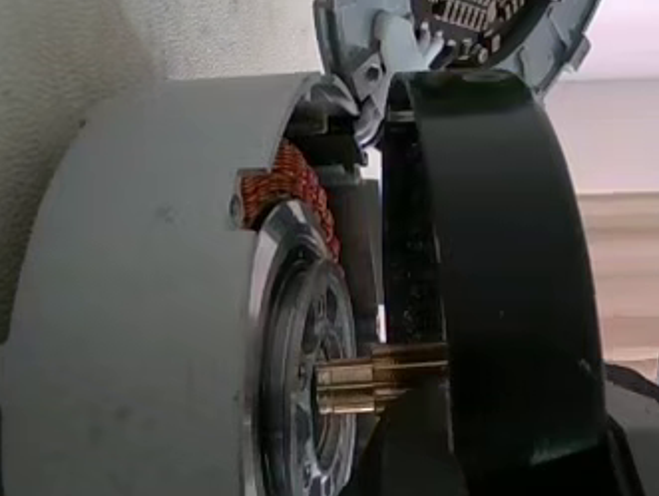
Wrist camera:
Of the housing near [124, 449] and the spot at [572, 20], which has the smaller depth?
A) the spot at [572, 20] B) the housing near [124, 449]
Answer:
B) the housing near [124, 449]
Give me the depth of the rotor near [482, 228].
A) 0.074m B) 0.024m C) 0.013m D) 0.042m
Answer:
A) 0.074m
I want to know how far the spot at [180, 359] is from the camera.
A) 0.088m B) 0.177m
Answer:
A) 0.088m
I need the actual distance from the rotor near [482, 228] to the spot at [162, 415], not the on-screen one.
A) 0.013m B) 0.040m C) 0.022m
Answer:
B) 0.040m
